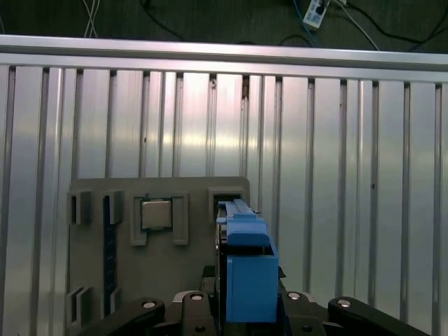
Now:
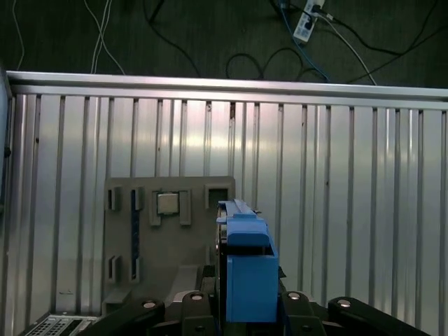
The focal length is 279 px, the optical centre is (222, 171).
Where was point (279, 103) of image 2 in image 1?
[309, 78]
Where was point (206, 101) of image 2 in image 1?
[210, 74]
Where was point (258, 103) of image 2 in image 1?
[281, 77]
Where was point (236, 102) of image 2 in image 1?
[251, 76]
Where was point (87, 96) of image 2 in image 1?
[47, 68]
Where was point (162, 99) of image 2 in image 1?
[148, 72]
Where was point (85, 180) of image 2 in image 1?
[43, 183]
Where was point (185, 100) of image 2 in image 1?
[181, 73]
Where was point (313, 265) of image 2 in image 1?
[356, 299]
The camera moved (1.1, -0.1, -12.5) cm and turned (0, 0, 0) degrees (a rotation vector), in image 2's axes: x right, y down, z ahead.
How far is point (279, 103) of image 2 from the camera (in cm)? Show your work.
Match in image 1: (309, 78)
Lens distortion: small
Without the rotation = (309, 78) rotated by (0, 0, 0) degrees = (309, 78)
Shift in x = 309 − 279 = 30 px
Pixels from centre = 309 − 222 = 87 px
Depth = (focal length × move right − pixels from centre × move ahead) / shift = (279 × 1.1 − 87 × (-12.5)) / 30 = (306.9 − (-1087.5)) / 30 = 1394.4 / 30 = 46.5 cm
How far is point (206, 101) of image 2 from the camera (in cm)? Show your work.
Match in image 1: (210, 74)
Lens distortion: small
Without the rotation = (210, 74) rotated by (0, 0, 0) degrees = (210, 74)
Shift in y = 74 − 101 = -27 px
Pixels from centre = 74 − 171 = -97 px
Depth = (focal length × move down − pixels from centre × move ahead) / shift = (279 × (-0.1) − (-97) × (-12.5)) / (-27) = (-27.9 − 1212.5) / (-27) = -1240.4 / (-27) = 45.9 cm
